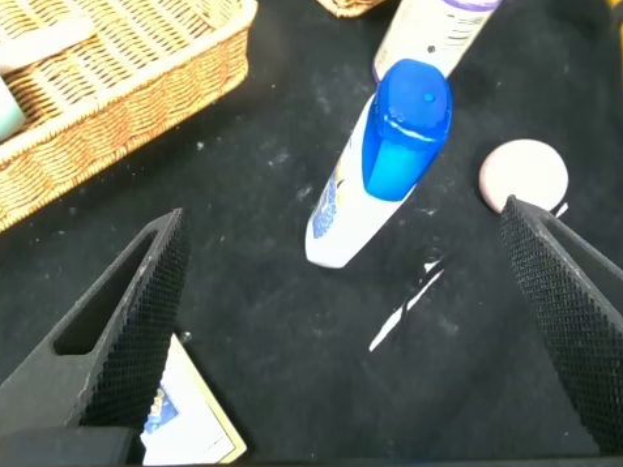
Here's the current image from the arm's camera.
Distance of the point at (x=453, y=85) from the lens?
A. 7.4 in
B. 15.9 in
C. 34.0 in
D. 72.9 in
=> B
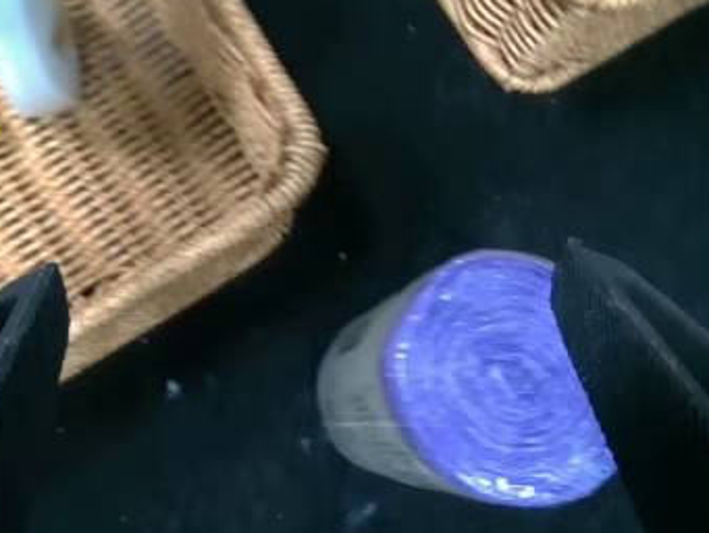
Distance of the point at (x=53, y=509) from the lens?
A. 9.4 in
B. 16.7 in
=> A
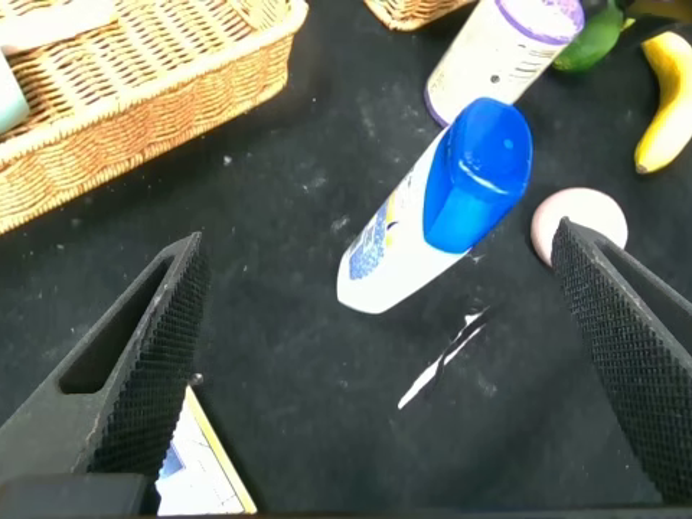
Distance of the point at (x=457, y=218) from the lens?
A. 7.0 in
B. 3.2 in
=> A
